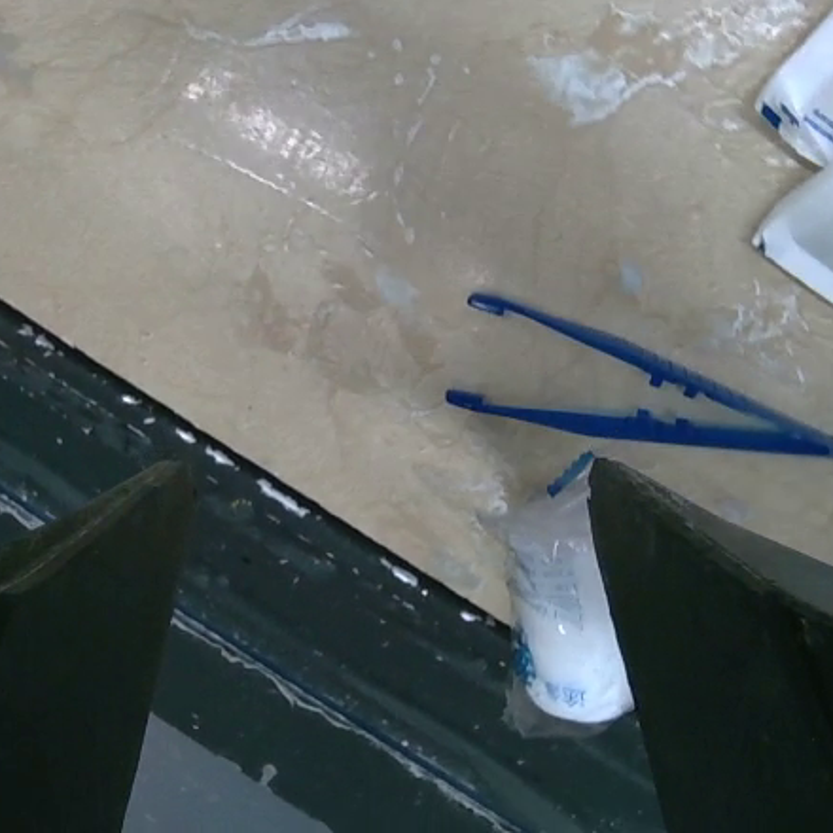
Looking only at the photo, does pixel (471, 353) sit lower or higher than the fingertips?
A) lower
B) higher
B
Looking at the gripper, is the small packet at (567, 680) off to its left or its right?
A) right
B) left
A
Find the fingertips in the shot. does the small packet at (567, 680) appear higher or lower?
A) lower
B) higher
A
